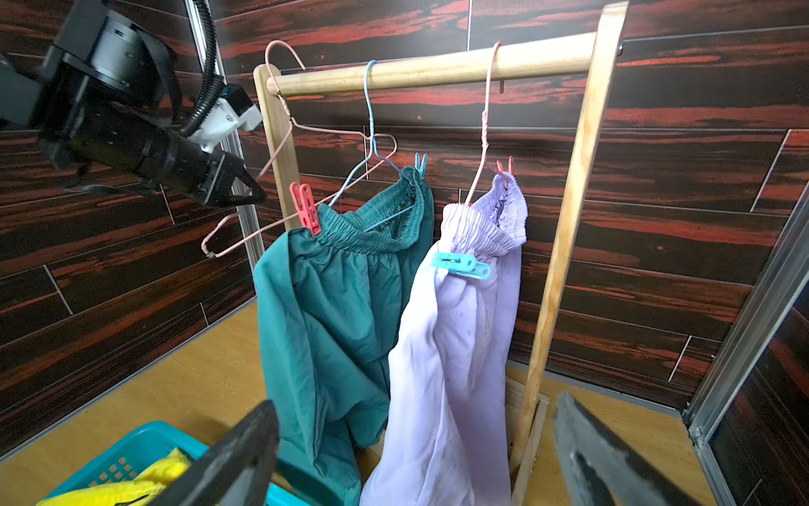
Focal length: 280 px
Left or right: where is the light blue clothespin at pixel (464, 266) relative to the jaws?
Right.
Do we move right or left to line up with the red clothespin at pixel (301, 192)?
Left.
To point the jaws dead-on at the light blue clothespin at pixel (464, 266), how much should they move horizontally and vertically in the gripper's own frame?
0.041 m to the right, 0.020 m down.
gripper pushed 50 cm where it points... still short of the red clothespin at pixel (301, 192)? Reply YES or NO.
NO.
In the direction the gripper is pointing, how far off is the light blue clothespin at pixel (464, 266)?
0.129 m.
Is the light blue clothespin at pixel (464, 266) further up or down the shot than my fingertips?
Up.
